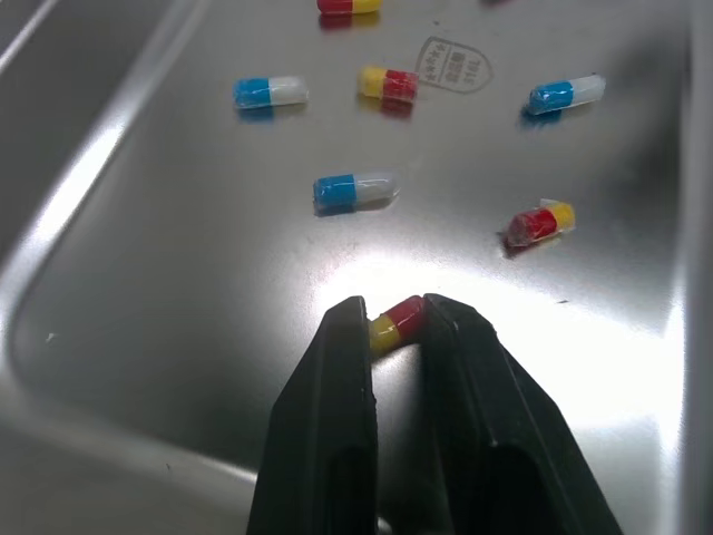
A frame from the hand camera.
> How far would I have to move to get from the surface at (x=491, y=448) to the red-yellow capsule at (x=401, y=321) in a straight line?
4.0 centimetres
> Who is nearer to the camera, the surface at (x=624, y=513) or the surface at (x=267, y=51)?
the surface at (x=624, y=513)
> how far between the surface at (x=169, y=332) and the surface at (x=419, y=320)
5.7 centimetres
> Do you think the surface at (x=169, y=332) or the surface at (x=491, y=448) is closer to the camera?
the surface at (x=491, y=448)
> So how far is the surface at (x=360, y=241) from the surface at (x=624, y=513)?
8.4 centimetres
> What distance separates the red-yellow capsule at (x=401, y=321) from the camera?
9.7 centimetres
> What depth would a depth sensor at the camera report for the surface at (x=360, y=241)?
11.1 centimetres
